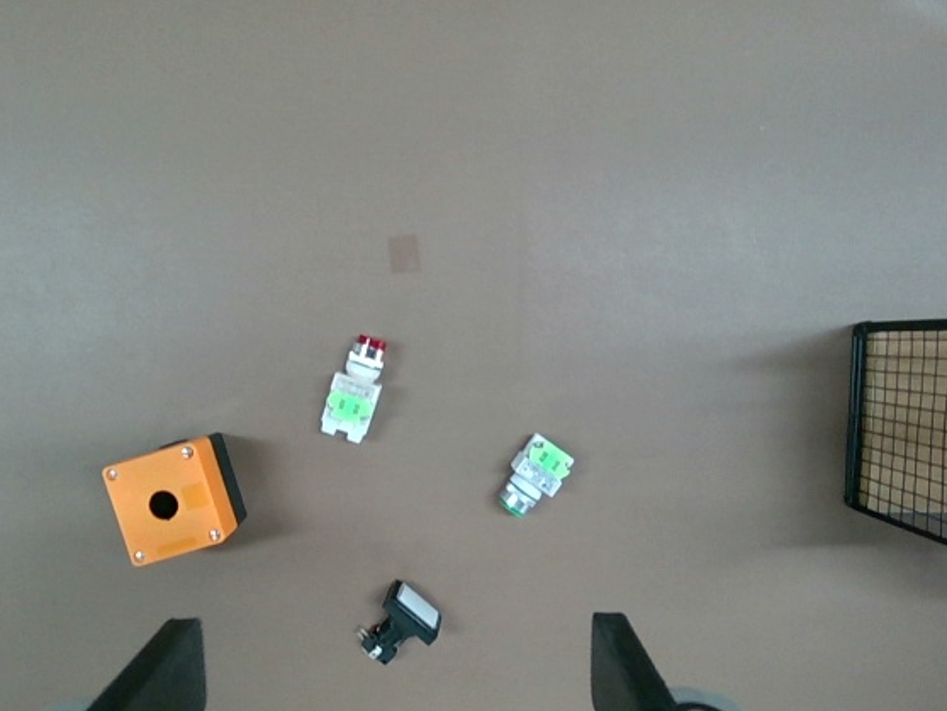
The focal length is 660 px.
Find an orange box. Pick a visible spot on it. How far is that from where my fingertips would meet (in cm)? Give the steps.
Where the fingertips would meet: pixel (401, 631), depth ≈ 16.4 cm
Orange box: pixel (175, 494), depth ≈ 47.4 cm
Forward = object depth - fingertip depth = 47.4 - 16.4 = 31.0 cm
Right of the fingertips ≈ -18.3 cm
Down from the fingertips ≈ 1.9 cm
Distance = √(forward² + right² + down²) = √(31.0² + (-18.3)² + 1.9²) = 36.0 cm
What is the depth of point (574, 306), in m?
0.538
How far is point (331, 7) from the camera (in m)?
0.517
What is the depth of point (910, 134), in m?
0.537
